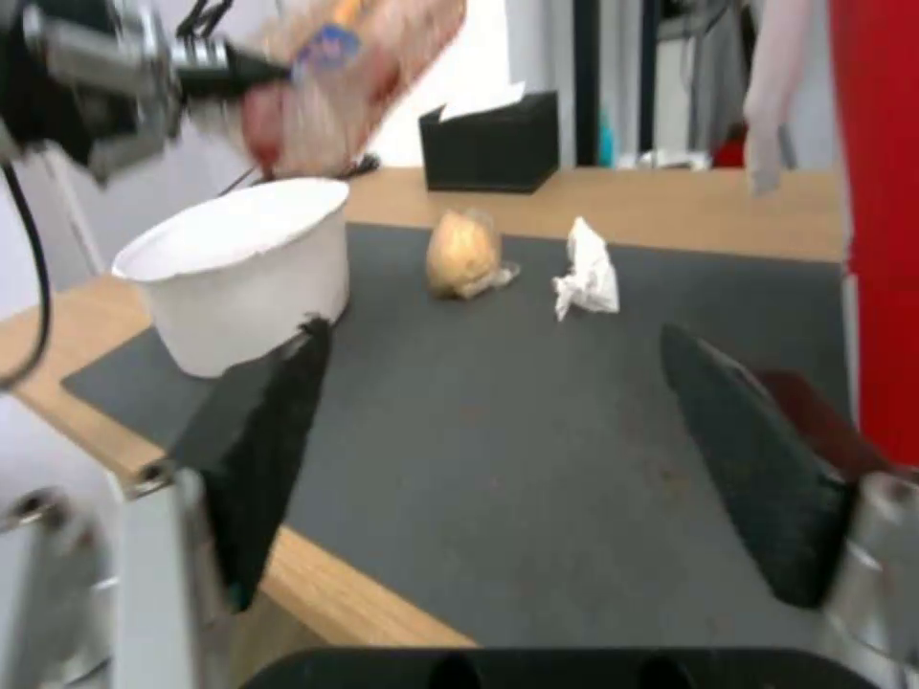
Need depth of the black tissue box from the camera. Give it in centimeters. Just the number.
71.4

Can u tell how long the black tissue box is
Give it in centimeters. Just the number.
21.9

